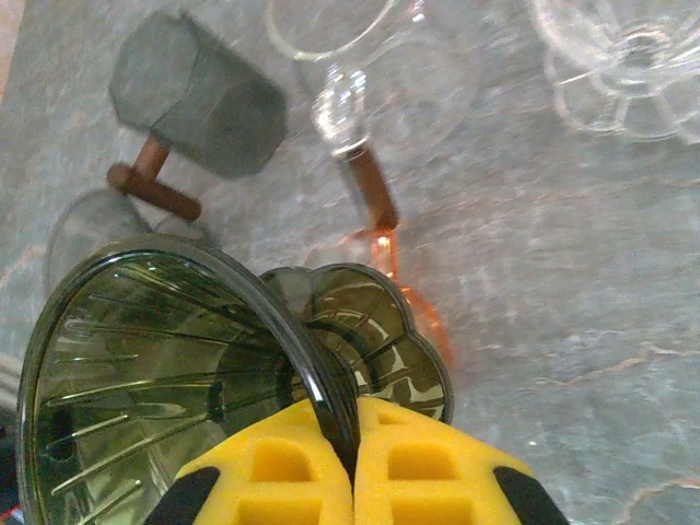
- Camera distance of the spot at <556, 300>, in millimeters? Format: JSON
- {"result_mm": 246}
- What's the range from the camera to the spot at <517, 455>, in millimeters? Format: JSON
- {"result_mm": 244}
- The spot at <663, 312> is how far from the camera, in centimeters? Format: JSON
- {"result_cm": 22.4}
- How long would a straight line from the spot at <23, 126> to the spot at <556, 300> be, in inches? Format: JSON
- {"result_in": 24.2}
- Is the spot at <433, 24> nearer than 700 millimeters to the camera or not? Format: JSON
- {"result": true}
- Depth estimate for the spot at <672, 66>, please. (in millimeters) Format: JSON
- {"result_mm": 238}
